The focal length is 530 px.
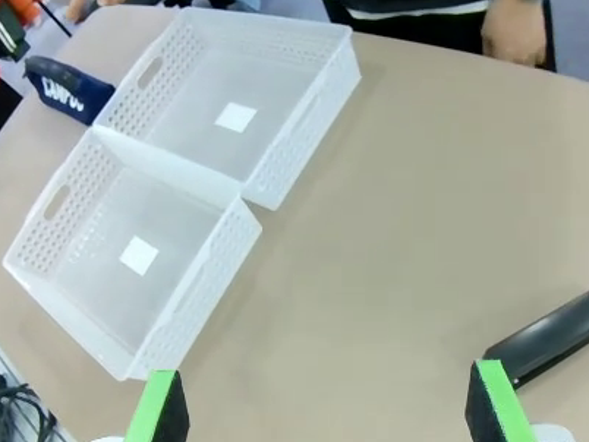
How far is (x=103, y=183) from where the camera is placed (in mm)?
683

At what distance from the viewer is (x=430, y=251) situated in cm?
47.1

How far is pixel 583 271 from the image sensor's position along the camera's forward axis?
40.3cm

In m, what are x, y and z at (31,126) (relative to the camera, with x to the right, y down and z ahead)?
(-0.481, -0.172, 0.880)

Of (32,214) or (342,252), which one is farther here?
(32,214)

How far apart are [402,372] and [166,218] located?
13.25 inches

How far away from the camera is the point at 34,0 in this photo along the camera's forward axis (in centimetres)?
176.4

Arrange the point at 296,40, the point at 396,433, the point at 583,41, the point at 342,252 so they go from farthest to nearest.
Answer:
the point at 583,41, the point at 296,40, the point at 342,252, the point at 396,433

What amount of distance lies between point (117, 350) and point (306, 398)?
0.728 feet

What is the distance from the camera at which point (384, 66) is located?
596mm

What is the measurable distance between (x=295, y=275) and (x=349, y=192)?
0.10 metres

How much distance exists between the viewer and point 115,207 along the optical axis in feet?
2.20

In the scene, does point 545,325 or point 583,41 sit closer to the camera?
point 545,325

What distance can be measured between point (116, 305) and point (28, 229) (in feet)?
0.53

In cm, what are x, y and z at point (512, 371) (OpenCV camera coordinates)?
(15.7, 10.9, 35.2)

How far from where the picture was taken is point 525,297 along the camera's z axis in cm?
41.5

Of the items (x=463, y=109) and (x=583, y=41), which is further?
(x=583, y=41)

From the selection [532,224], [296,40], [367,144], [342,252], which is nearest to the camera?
[532,224]

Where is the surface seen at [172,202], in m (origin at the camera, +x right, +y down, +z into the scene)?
(-0.148, -0.022, 0.630)

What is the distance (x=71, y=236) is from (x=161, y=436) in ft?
2.02

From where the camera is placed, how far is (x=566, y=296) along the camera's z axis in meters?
0.40

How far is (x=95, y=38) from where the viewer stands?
0.93 metres

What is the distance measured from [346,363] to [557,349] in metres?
0.18
